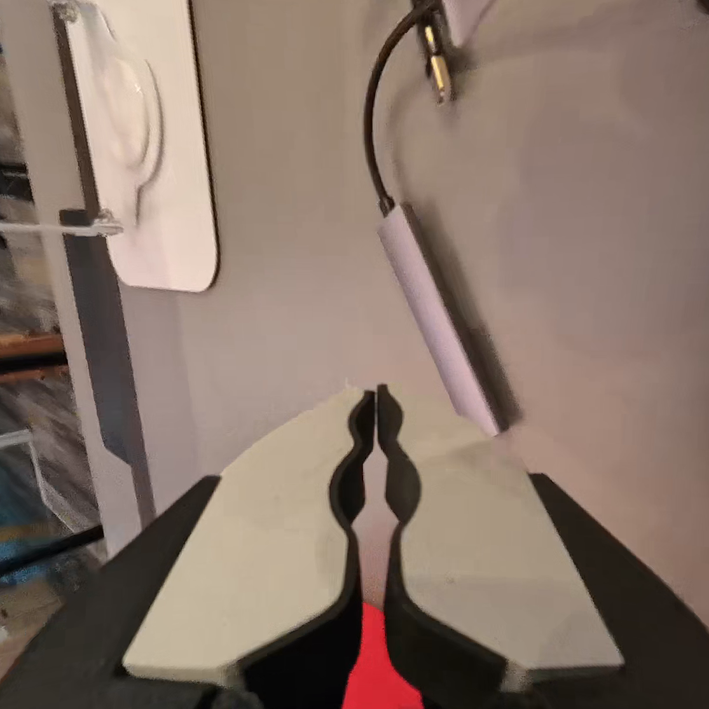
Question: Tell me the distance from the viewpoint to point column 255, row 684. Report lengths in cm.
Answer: 5.9

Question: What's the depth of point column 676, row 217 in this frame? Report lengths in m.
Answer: 0.164

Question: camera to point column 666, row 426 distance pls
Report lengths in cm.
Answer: 17.1

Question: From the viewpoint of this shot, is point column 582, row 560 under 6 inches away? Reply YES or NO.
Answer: YES

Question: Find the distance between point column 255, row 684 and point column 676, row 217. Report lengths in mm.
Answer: 175

